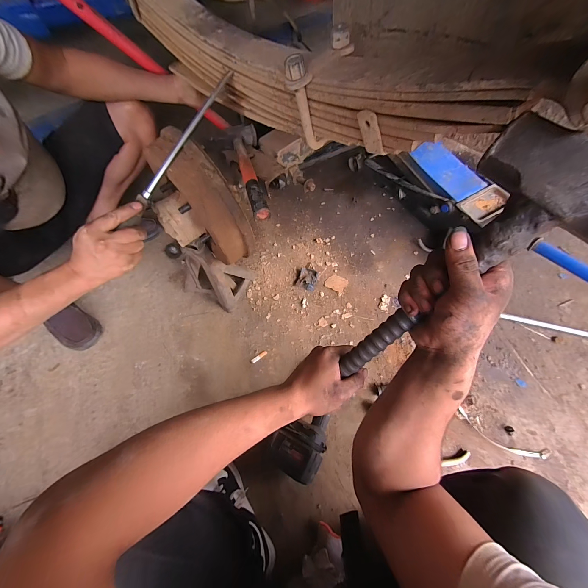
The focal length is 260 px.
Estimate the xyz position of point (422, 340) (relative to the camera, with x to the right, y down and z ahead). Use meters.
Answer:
(0.131, 0.048, 0.266)

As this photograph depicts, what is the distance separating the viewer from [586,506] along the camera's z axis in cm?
56.5

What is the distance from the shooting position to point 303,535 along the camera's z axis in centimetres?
56.9

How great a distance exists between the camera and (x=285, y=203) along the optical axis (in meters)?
1.01

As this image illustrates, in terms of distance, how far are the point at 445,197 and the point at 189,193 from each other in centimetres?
75.0

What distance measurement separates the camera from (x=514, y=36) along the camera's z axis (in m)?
0.26

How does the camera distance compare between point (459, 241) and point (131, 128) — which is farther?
point (131, 128)

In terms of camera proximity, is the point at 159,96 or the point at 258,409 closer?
the point at 258,409

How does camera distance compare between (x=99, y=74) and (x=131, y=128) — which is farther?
(x=131, y=128)

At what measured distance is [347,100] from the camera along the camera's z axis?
300 millimetres

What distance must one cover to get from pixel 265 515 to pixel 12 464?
0.64 metres

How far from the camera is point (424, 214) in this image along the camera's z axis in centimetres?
90.2

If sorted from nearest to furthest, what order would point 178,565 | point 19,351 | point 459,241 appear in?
point 459,241 < point 178,565 < point 19,351

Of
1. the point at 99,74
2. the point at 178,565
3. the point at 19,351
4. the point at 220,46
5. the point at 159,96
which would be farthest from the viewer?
the point at 19,351

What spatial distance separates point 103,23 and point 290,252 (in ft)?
2.29

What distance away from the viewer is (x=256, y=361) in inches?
29.76

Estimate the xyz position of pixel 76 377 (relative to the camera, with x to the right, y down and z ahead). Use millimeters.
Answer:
(-625, 240, 745)

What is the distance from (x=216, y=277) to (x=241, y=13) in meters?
0.63

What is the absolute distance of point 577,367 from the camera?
27.20 inches

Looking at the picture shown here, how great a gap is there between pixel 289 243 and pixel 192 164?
0.49m

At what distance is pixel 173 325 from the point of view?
0.81 metres

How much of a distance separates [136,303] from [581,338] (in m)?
1.32

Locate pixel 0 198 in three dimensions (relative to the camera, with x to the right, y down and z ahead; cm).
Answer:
(-40.8, -13.3, 36.0)
